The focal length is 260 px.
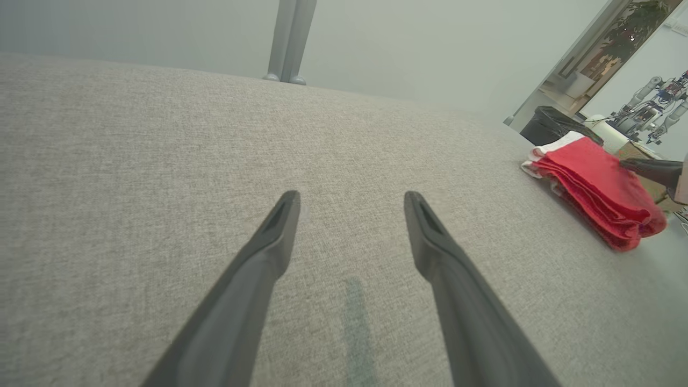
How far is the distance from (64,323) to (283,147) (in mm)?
146

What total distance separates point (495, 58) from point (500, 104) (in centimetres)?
24.4

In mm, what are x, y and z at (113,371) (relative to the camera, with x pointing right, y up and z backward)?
(-78, -63, -83)

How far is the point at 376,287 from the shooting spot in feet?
0.46

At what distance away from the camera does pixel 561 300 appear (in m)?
0.19

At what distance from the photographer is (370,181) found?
20.3 centimetres

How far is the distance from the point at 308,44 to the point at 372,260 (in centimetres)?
55.5

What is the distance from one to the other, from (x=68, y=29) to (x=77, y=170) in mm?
453

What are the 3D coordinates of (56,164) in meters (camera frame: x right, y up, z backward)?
(-0.145, 0.010, -0.125)

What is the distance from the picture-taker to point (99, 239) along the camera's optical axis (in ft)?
0.36

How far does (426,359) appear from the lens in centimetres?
12.5

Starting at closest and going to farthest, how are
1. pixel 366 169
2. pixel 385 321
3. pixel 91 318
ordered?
pixel 91 318 < pixel 385 321 < pixel 366 169

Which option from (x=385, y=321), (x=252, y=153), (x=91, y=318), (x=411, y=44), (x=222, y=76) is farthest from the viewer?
(x=411, y=44)

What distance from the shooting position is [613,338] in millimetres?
190

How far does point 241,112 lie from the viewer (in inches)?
8.49

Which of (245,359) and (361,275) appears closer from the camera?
(245,359)

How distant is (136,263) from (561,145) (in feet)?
1.59

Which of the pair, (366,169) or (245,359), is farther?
(366,169)

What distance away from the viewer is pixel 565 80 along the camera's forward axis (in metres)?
3.67

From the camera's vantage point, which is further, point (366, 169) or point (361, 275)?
point (366, 169)

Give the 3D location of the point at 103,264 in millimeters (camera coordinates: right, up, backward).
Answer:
(-98, -33, -103)

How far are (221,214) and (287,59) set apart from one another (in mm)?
526

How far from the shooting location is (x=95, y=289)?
0.10 m
